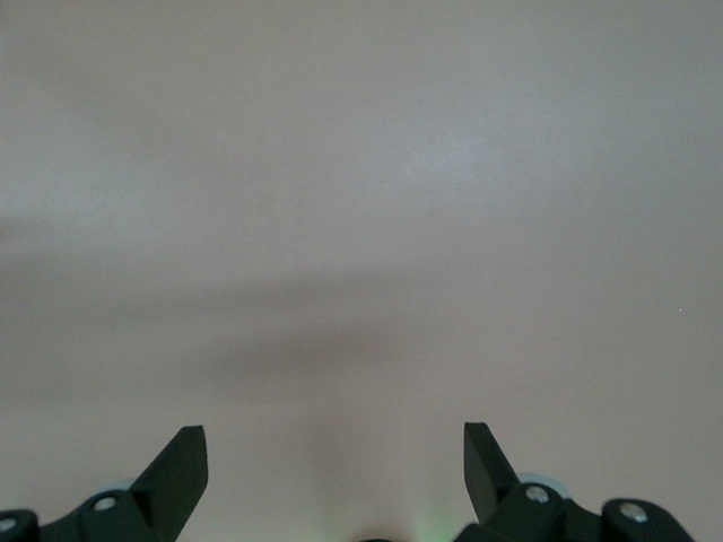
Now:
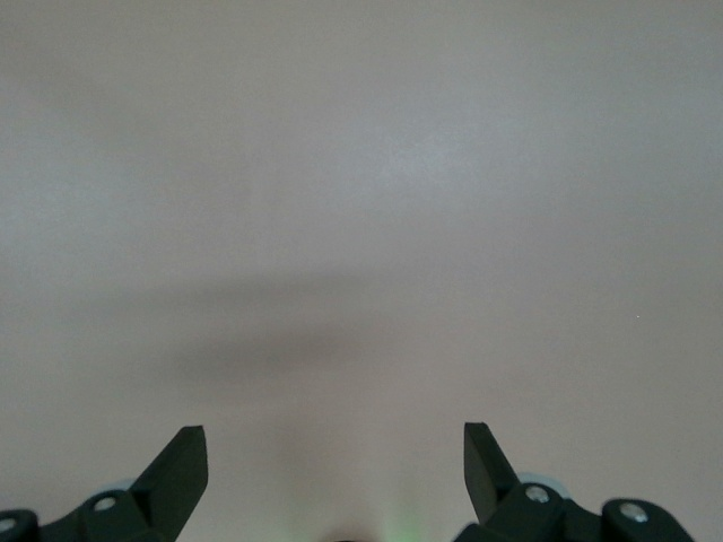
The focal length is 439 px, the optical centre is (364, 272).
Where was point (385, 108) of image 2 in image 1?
[406, 105]
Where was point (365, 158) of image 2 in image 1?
[387, 156]
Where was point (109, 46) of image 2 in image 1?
[138, 60]
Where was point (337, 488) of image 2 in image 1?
[368, 487]
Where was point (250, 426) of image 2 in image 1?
[281, 425]
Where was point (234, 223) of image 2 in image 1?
[260, 225]
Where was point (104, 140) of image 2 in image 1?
[136, 150]
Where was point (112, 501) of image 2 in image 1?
on the gripper
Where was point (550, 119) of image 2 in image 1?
[578, 106]
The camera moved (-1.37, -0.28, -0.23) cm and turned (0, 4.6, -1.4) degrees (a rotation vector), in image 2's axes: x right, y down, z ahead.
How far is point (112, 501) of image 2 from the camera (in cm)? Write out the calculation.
Same point in image 1: it moves with the camera, so can't triangulate
Depth by eye ≈ 10.7 cm
